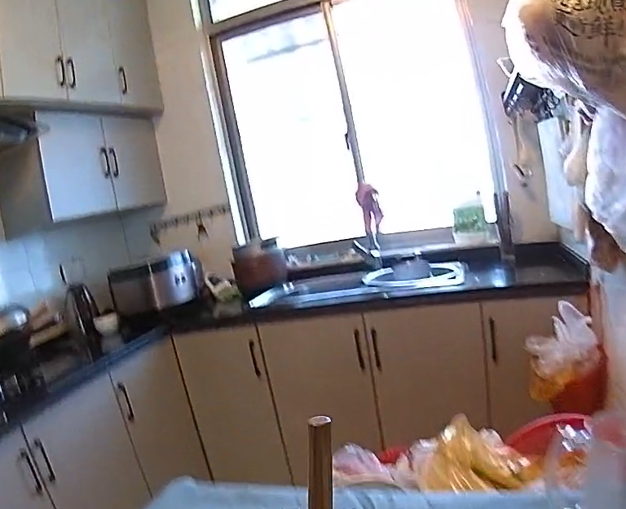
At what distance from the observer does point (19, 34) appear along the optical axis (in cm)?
140.7

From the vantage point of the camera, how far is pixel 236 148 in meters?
2.261

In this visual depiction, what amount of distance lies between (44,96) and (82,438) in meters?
1.156

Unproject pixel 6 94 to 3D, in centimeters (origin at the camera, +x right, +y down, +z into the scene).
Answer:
(-95.5, -58.6, 134.5)

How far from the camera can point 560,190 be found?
1.490 meters

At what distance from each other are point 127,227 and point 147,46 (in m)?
0.900

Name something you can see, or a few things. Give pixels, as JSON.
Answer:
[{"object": "clear glass", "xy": [613, 499]}, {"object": "darker brown chopstick", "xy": [316, 483]}]

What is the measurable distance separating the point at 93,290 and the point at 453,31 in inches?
75.20

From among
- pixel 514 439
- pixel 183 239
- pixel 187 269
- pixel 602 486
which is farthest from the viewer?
pixel 183 239

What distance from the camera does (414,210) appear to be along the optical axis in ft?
6.770

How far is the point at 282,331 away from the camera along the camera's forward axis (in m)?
1.622

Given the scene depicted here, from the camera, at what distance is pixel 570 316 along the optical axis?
111.0 centimetres

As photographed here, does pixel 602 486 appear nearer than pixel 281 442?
Yes

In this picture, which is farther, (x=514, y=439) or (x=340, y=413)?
(x=340, y=413)

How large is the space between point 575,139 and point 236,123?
160.5 centimetres

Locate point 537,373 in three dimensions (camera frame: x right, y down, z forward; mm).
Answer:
(584, 280, 1179)

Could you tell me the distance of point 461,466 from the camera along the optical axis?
2.668 feet

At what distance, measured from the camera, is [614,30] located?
0.416m
